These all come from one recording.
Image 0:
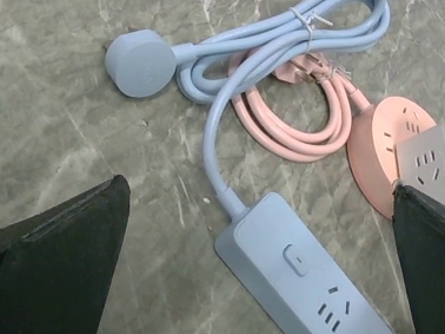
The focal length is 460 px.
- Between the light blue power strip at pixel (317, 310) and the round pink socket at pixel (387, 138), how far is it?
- About 0.148 metres apart.
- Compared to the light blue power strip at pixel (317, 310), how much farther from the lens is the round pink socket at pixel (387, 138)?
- Just about 0.083 metres.
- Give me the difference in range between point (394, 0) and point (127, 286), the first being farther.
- Just about 0.241 metres.
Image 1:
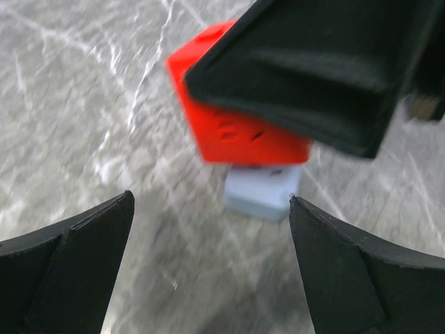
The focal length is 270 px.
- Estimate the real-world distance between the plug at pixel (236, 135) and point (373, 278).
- Best guess: 0.083 metres.
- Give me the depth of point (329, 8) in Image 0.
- Maybe 0.306 metres.
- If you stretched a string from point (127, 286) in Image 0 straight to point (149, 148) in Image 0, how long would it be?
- I get 0.076 metres.
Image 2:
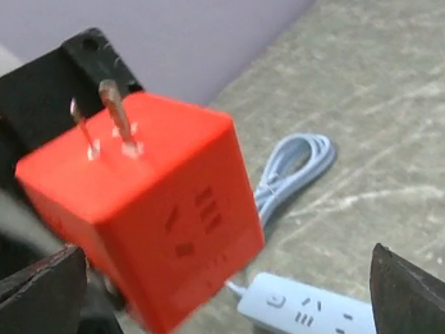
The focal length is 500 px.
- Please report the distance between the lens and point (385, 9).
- That's 0.706 metres.
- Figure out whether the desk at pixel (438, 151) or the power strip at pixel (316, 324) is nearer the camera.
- Looks like the power strip.
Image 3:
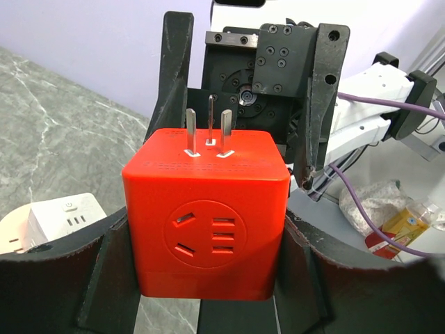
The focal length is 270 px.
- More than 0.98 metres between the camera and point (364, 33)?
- No
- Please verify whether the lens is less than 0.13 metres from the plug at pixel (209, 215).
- Yes
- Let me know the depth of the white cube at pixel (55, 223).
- The white cube at pixel (55, 223) sits about 0.244 metres away.
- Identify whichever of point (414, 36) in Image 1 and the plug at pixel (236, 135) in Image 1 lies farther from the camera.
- I'd go with the plug at pixel (236, 135) in Image 1.
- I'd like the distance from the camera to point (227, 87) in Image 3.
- It's about 0.213 metres away.
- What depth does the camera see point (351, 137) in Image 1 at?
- I'd say 0.089 metres.
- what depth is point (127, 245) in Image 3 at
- It's 0.100 metres away.
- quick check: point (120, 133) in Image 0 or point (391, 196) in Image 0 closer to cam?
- The closer one is point (120, 133) in Image 0.
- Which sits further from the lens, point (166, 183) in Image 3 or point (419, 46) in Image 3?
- Point (419, 46) in Image 3 is farther.
